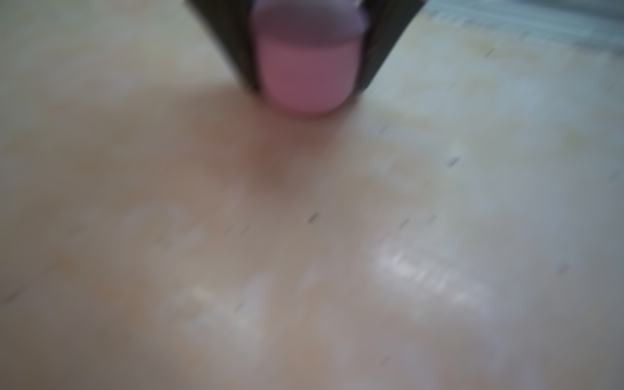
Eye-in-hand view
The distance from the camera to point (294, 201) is 68 mm.
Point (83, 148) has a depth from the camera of 78 mm.
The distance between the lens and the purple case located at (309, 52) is 65 mm.
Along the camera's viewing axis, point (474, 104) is 95 mm out.
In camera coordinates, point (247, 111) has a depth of 90 mm.
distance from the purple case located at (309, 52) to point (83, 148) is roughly 85 mm
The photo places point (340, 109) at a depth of 92 mm.
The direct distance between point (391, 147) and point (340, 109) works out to 27 mm.
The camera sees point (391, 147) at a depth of 80 mm.
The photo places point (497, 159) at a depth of 78 mm.
